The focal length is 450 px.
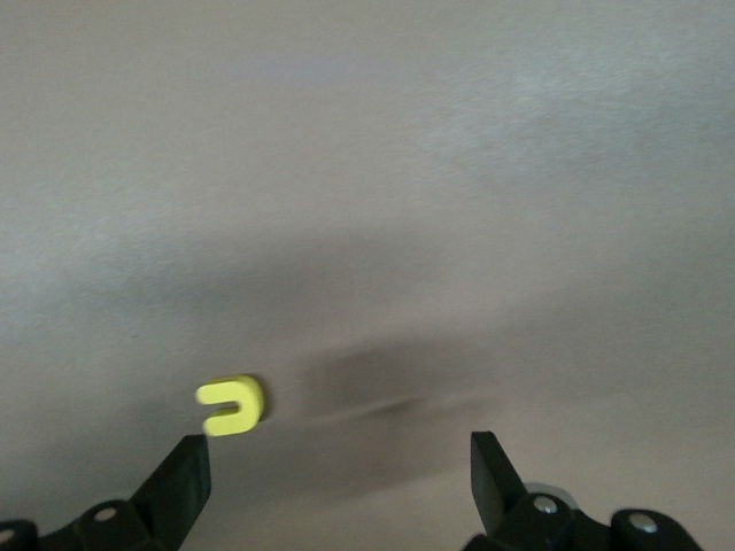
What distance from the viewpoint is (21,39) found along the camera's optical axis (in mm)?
173

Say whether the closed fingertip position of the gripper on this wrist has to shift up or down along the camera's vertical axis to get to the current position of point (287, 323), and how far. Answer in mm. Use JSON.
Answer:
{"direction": "up", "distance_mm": 40}

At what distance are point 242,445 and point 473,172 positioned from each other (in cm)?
15.4

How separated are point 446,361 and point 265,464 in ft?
0.30

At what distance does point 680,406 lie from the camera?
7.48 inches

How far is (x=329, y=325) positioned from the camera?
0.615 ft

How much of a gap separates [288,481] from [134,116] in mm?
168

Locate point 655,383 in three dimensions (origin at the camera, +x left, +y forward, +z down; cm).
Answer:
(-12.2, 18.9, 4.6)

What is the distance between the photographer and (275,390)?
0.19 metres

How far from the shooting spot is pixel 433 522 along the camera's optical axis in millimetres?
201

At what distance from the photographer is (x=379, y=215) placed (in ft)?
0.59

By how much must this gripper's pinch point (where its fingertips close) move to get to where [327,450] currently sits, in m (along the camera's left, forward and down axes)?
(0.008, 0.033, 0.017)

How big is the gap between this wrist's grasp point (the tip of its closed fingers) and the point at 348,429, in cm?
3.2

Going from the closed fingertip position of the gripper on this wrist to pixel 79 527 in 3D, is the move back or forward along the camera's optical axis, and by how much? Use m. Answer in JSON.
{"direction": "back", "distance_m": 0.065}

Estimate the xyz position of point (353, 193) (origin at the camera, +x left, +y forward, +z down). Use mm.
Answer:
(7, 179, -34)

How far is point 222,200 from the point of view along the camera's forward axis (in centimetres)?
18.1

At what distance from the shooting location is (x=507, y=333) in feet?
0.61

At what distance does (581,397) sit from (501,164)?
105 mm

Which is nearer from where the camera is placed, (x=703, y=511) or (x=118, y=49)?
(x=118, y=49)

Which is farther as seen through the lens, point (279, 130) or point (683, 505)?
point (683, 505)

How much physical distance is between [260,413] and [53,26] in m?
0.17

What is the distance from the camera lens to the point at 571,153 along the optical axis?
17.5cm

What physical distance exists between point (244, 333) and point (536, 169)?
0.452 feet

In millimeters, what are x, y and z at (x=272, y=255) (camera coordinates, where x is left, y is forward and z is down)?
(40, 184, -9)

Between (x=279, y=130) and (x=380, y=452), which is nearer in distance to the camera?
(x=279, y=130)
